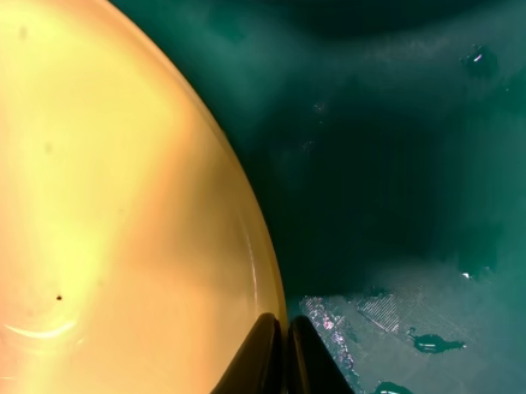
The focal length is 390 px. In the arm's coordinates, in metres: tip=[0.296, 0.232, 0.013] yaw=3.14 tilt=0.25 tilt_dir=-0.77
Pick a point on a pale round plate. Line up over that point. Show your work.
Pale round plate: at (82, 210)
Going straight down, the gripper lands at: (292, 300)
Gap right in the image ≈ -0.063 m
Gap up in the image ≈ 0.023 m
Image right, in the arm's axes = (cos(yaw), sin(yaw)) = (cos(3.14), sin(3.14)) = (-1.000, 0.002)
Image up, in the arm's axes = (-sin(yaw), cos(yaw)) = (-0.002, -1.000)
Move = gap right · image right + gap up · image up = -0.063 · (-1.000, 0.002) + 0.023 · (-0.002, -1.000) = (0.063, -0.023) m
Target = tip + move = (0.296, 0.232) + (0.063, -0.023) = (0.359, 0.209) m
Length of the move = √(0.063² + (-0.023)²) = 0.067 m
Lined up to begin with (within 0.02 m)? 0.067 ≥ 0.02, so no
